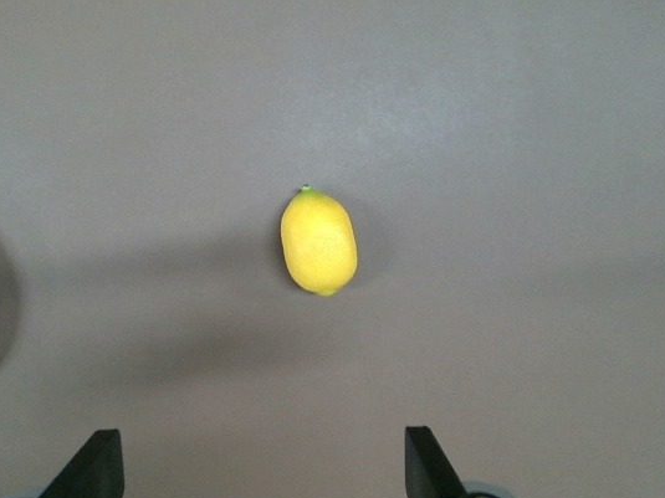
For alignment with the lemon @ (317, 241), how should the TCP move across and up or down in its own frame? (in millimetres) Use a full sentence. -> It's 29mm to the right and 48mm up in the gripper's frame.
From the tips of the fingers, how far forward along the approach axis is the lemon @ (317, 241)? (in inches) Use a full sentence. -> The axial distance from the jaws to the lemon @ (317, 241) is 8.7in.
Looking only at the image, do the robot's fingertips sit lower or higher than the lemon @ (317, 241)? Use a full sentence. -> The robot's fingertips are lower in the image.
